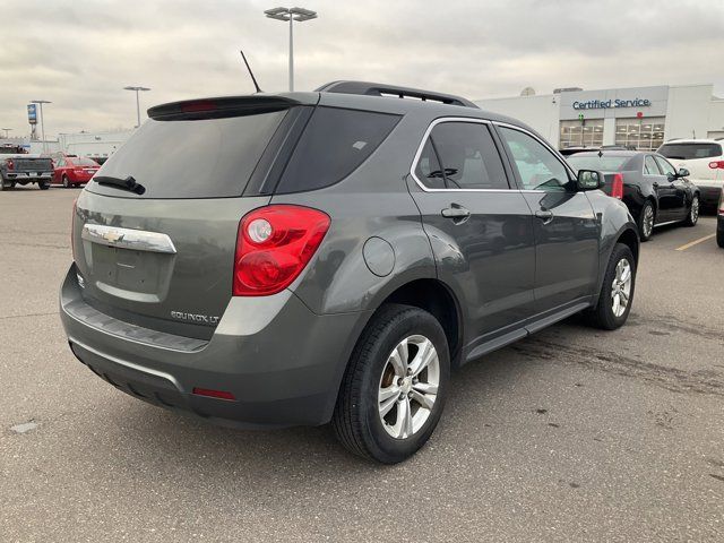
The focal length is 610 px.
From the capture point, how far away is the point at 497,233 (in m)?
3.42

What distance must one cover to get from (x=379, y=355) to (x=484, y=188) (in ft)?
4.28

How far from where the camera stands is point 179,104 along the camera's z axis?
119 inches

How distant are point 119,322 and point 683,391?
3325 millimetres

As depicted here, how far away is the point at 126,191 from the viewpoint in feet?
9.57

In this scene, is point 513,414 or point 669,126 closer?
point 513,414

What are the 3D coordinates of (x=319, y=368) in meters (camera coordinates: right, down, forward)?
(-0.17, 0.40, 2.51)

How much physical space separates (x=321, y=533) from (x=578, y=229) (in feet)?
9.35

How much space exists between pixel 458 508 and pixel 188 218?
166 centimetres

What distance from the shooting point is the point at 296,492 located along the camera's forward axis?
107 inches

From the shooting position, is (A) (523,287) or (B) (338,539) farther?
(A) (523,287)

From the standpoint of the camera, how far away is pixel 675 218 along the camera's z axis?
37.1ft

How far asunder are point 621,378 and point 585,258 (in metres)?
0.89

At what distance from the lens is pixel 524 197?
3764 mm

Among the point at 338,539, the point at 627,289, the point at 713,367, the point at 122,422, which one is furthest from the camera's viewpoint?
the point at 627,289

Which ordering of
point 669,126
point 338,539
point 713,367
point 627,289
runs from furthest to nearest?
point 669,126
point 627,289
point 713,367
point 338,539

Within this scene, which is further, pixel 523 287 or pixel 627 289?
pixel 627 289

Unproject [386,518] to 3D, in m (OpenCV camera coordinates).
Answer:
(0.10, 1.02, 2.52)

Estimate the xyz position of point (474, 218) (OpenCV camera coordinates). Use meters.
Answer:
(0.60, -0.28, 3.26)

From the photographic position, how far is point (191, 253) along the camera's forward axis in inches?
99.1

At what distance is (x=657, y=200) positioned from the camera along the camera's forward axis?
1038 centimetres

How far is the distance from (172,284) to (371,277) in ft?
2.75

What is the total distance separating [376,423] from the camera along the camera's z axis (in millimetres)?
2756
